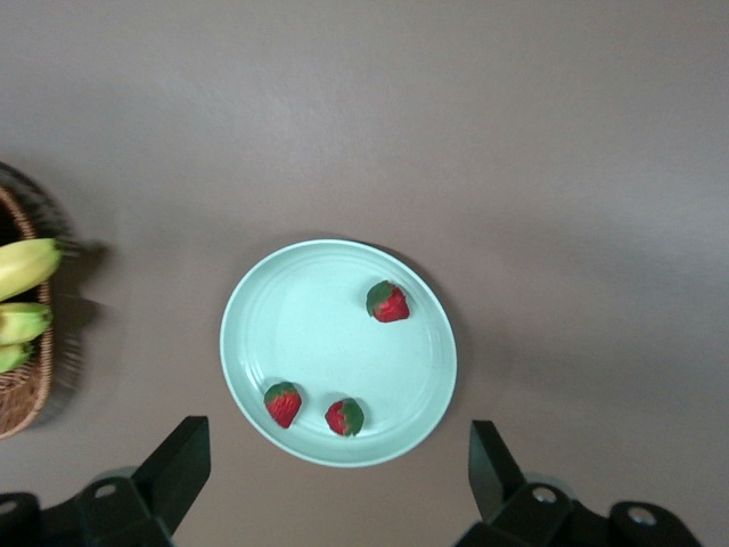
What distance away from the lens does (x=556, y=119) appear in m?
0.320

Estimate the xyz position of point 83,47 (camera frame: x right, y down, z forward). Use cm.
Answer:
(-23.6, -19.2, 36.3)

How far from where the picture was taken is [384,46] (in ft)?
1.075

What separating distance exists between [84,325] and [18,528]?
38.7cm

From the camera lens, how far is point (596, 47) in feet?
1.005

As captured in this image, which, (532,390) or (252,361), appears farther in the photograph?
(252,361)

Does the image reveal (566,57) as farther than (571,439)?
No

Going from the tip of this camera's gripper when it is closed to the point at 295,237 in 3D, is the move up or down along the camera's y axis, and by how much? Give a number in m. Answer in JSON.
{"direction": "up", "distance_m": 0.097}

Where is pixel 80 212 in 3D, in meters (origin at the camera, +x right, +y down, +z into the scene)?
(-0.261, -0.060, 0.397)

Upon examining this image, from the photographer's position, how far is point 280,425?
1.269ft

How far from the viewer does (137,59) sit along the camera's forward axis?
1.176ft

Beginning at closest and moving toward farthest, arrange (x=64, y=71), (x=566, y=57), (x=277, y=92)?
(x=566, y=57) → (x=277, y=92) → (x=64, y=71)

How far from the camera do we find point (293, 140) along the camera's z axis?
354 mm

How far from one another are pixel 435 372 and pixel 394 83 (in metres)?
0.229

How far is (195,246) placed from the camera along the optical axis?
0.388 m

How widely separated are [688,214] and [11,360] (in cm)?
56.8

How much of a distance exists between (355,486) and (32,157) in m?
0.420

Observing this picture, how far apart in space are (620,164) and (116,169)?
0.409 meters

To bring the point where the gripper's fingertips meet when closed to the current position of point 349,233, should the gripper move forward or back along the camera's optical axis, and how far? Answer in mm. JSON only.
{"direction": "forward", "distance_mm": 199}

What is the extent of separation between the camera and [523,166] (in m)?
0.331

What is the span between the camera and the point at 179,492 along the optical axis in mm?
126

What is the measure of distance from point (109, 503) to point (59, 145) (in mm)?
395

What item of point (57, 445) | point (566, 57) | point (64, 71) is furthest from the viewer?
point (57, 445)

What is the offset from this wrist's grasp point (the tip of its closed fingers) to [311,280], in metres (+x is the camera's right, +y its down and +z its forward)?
(-0.037, -0.060, 0.209)

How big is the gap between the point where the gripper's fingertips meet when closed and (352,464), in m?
0.237

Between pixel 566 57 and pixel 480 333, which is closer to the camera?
pixel 566 57

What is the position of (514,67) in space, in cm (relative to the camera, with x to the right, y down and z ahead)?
(10.6, -15.2, 31.7)
